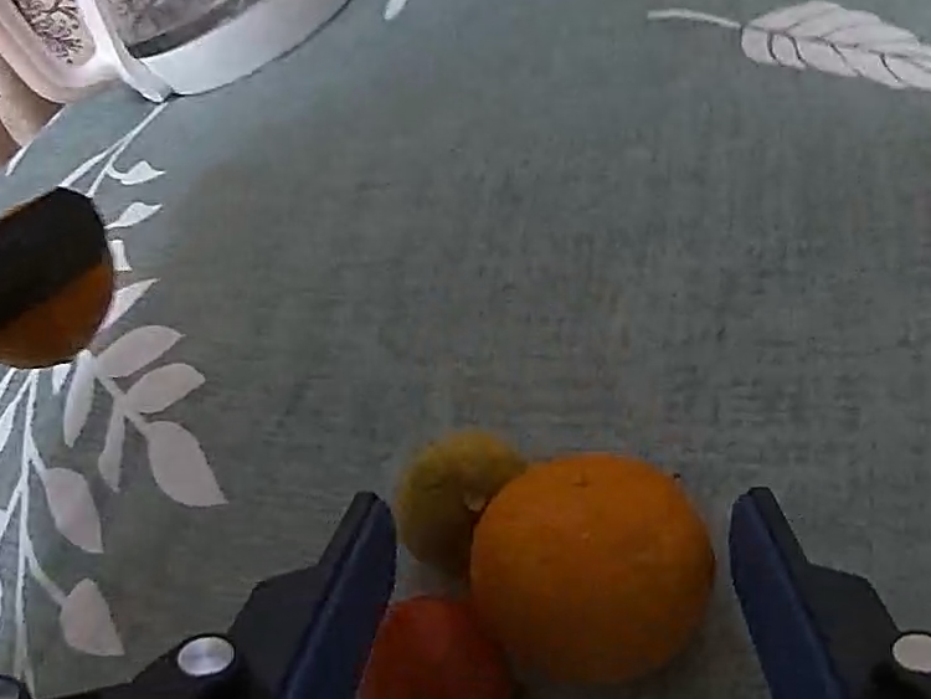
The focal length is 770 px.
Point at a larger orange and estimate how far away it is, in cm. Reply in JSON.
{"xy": [592, 566], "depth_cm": 10.9}
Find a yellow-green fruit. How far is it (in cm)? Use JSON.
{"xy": [447, 492], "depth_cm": 13.5}
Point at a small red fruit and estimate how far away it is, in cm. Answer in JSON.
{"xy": [435, 668], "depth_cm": 11.4}
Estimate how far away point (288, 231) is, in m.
0.232
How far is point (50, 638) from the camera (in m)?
0.157
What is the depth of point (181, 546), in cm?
16.7
